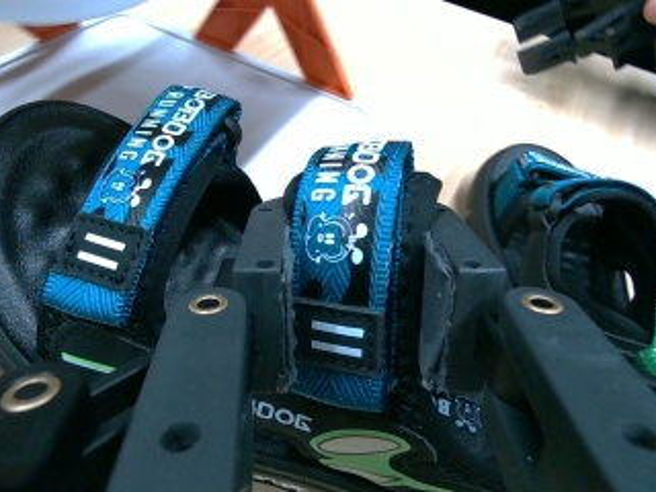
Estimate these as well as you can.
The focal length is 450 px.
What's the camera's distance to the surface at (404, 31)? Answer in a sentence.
In this image, the depth of the surface at (404, 31) is roughly 43.9 cm.

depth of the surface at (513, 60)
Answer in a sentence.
The surface at (513, 60) is at a depth of 43.2 cm.

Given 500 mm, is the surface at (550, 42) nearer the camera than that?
Yep.

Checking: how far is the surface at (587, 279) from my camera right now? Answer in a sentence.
Relative to the camera, the surface at (587, 279) sits at a depth of 23.7 cm.

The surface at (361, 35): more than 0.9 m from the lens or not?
Nope.

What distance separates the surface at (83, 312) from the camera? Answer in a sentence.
The surface at (83, 312) has a depth from the camera of 9.8 cm.

